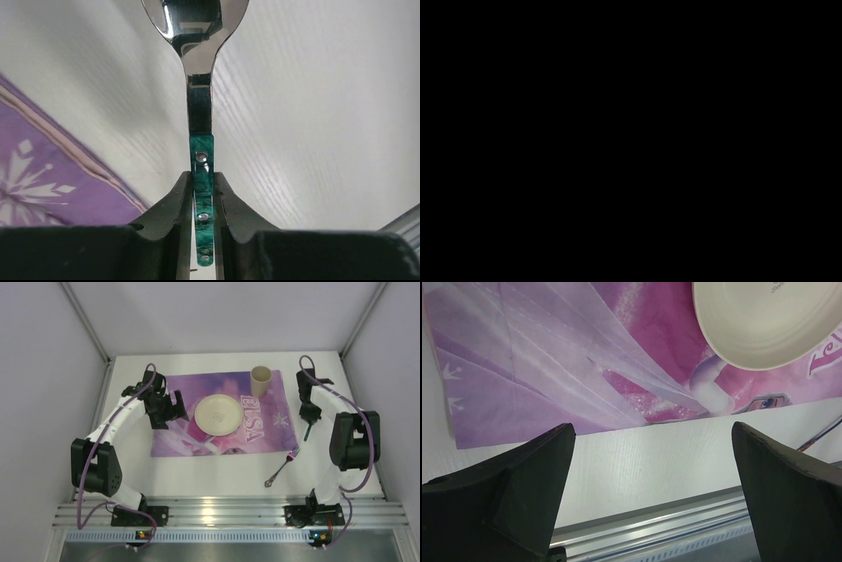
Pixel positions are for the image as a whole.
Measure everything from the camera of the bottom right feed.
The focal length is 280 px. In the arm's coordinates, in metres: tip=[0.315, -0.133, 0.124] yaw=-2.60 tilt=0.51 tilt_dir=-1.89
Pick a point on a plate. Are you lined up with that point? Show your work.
Plate: pixel (781, 291)
Going straight down, the gripper lands at: (606, 358)
Gap right in the picture ≈ 0.169 m
Gap up in the picture ≈ 0.041 m
Picture right, in the arm's axes = (cos(yaw), sin(yaw)) = (cos(-2.60), sin(-2.60)) = (-0.857, -0.516)
Picture up, in the arm's axes = (-sin(yaw), cos(yaw)) = (0.516, -0.857)
Move = gap right × picture right + gap up × picture up = 0.169 × (-0.857, -0.516) + 0.041 × (0.516, -0.857) = (-0.124, -0.122) m
New position = tip + move = (0.315, -0.133) + (-0.124, -0.122) = (0.191, -0.255) m
Length of the move = √((-0.124)² + (-0.122)²) = 0.174 m
Lined up (within 0.02 m)? 0.174 ≥ 0.02, so no
